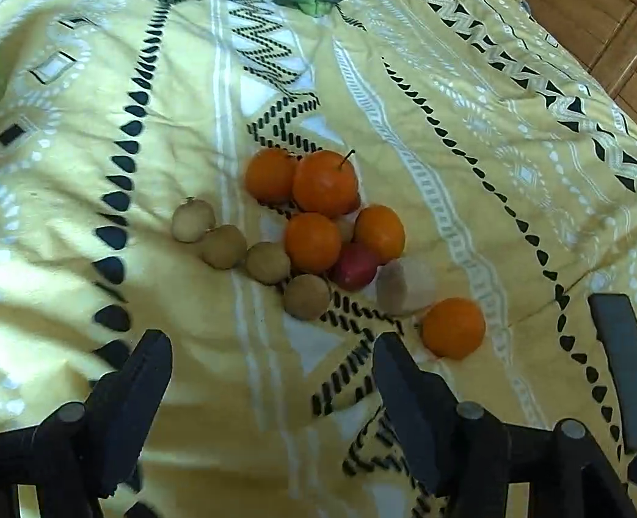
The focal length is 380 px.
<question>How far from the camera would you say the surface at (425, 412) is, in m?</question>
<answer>0.081 m</answer>
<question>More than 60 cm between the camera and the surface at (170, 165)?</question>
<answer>no</answer>
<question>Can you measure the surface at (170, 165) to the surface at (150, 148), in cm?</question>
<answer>2.2 cm</answer>
